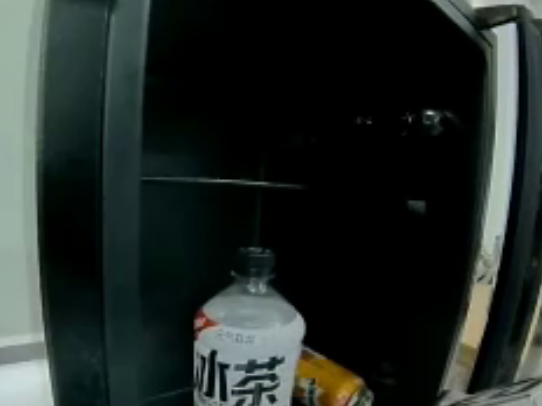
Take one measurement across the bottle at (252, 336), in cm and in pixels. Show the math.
Actual size ~ 7.7 cm
Endpoints: (194, 334), (302, 338)
Size in the image = sqrt((302 - 194)**2 + (338 - 334)**2) = 108 px
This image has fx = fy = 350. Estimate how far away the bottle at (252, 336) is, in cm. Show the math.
Depth = focal length * actual size / size in the image = 350 * 7.7 / 108 = 25.0 cm
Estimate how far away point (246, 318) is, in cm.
24.3
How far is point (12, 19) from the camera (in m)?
0.625
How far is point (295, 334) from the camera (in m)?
0.246
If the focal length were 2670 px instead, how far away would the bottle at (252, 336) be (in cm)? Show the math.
Depth = focal length * actual size / size in the image = 2670 * 7.7 / 108 = 190.4 cm
